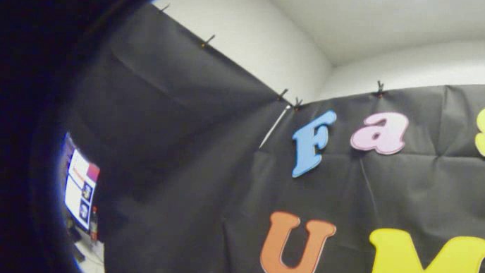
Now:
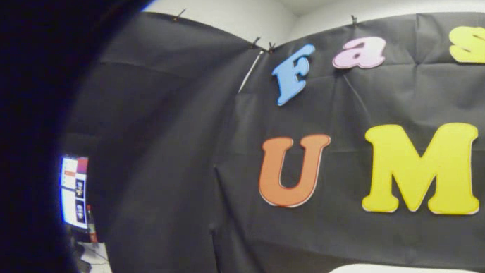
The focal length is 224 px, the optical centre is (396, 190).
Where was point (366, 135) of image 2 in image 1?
[371, 236]
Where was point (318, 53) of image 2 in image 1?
[339, 124]
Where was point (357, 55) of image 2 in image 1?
[377, 135]
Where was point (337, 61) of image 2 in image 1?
[355, 140]
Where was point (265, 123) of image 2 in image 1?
[277, 192]
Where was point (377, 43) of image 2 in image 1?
[399, 122]
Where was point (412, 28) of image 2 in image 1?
[438, 106]
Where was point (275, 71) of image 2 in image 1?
[295, 135]
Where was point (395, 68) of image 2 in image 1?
[413, 159]
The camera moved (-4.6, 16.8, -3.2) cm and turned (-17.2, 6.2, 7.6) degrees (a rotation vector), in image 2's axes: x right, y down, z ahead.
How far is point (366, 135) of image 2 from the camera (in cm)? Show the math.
Same point in image 1: (371, 236)
Lens distortion: too large to triangulate
Estimated depth ≈ 72.3 cm
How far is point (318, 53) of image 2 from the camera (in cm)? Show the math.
Same point in image 1: (339, 124)
Lens distortion: too large to triangulate
Estimated depth ≈ 83.6 cm
